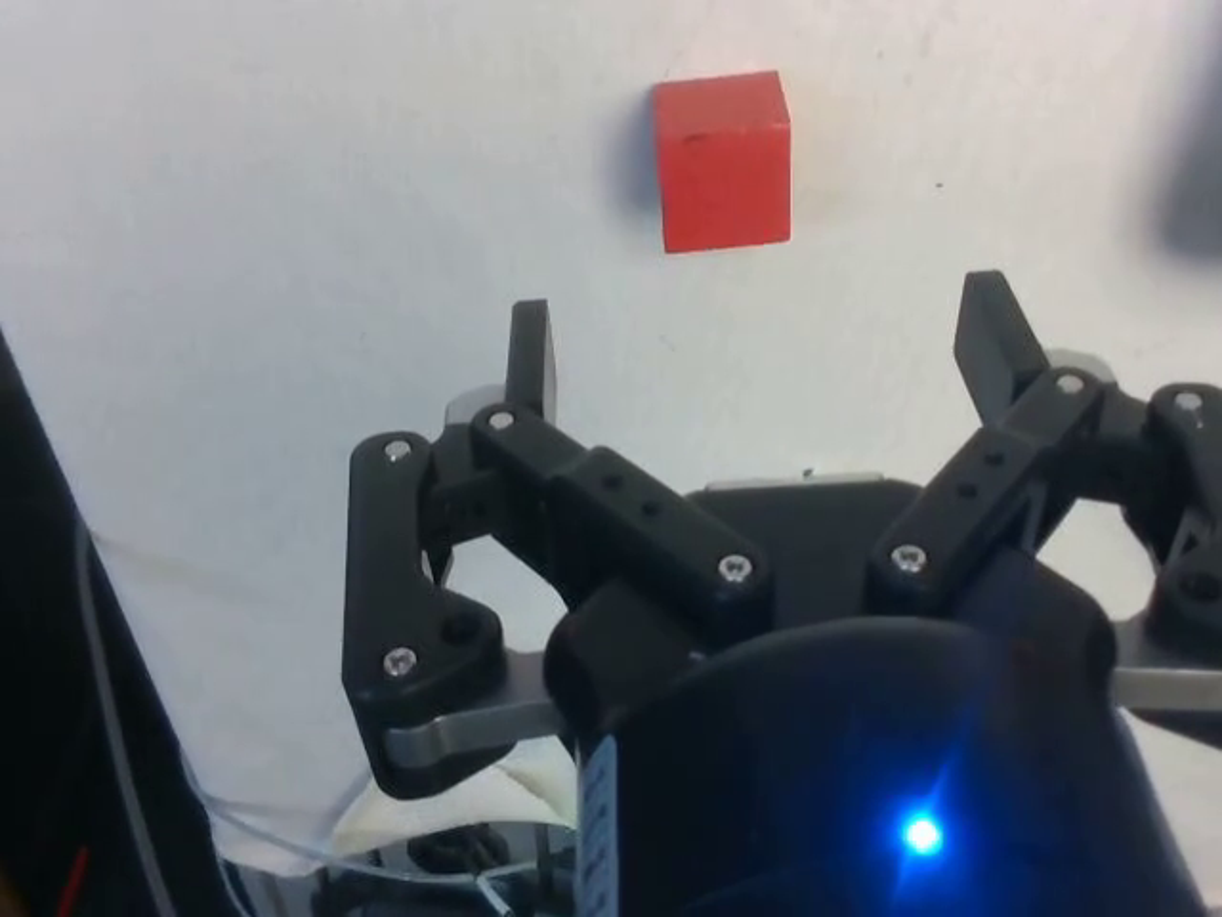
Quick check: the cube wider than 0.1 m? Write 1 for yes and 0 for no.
0
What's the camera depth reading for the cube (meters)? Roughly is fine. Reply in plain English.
The camera is 0.43 m from the cube.
